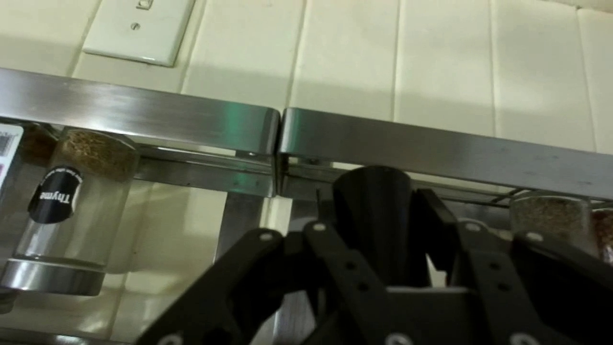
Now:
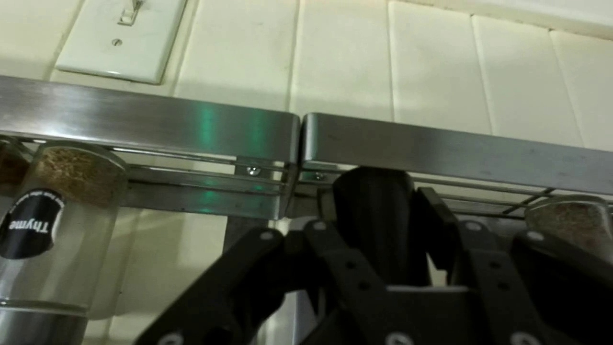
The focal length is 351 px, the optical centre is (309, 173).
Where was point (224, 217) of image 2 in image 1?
[224, 193]
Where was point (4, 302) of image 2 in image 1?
[37, 257]
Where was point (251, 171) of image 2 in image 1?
[249, 154]
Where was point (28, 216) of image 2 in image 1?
[54, 189]
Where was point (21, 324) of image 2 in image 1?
[50, 276]
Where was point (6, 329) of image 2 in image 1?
[39, 279]
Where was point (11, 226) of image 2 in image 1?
[41, 196]
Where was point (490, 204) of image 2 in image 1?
[479, 194]
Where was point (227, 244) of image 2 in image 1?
[226, 217]
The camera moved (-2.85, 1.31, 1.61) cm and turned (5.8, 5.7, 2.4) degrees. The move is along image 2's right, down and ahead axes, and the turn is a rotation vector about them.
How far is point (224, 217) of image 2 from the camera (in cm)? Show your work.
Match in image 1: (224, 193)
Lens distortion: small
With the camera's turn undone = (224, 193) rotated by (-5.8, -5.7, -2.4) degrees = (186, 235)
Disparity in x = 186 − 224 = -38 px
Pixels from centre = 186 − 309 = -123 px
Depth = (focal length × move right − pixels from centre × move ahead) ÷ disparity = (351 × (-2.85) − (-123) × 1.61) ÷ (-38) = (-1000.35 − (-198.03)) ÷ (-38) = -802.32 ÷ (-38) = 21.1 cm
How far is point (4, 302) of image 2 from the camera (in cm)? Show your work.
Match in image 1: (37, 257)
Lens distortion: small
With the camera's turn undone = (37, 257) rotated by (-5.8, -5.7, -2.4) degrees = (-30, 319)
Disparity in x = -30 − 4 = -34 px
Pixels from centre = -30 − 309 = -339 px
Depth = (focal length × move right − pixels from centre × move ahead) ÷ disparity = (351 × (-2.85) − (-339) × 1.61) ÷ (-34) = (-1000.35 − (-545.79)) ÷ (-34) = -454.56 ÷ (-34) = 13.4 cm
